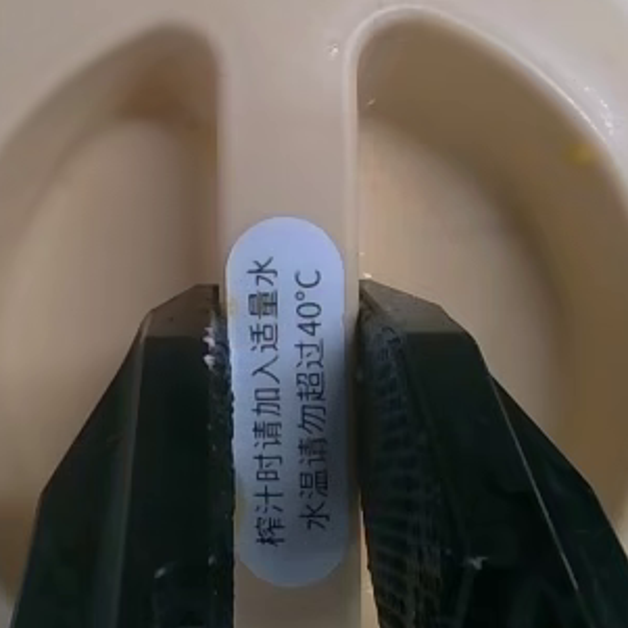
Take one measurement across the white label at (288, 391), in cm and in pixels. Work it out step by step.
Actual size: about 4.1 cm
Opposite edges: (282, 217), (295, 584)
Size in pixels = sqrt((295 - 282)^2 + (584 - 217)^2) = 367 px
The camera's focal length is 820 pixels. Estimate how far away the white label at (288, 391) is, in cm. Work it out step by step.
Distance = focal length * actual size / size in pixels = 820 * 4.1 / 367 = 9.2 cm
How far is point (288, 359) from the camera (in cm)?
8.9
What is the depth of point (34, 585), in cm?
6.1
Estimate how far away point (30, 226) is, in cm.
11.1
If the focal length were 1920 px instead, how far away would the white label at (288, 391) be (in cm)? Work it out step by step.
Distance = focal length * actual size / size in pixels = 1920 * 4.1 / 367 = 21.4 cm
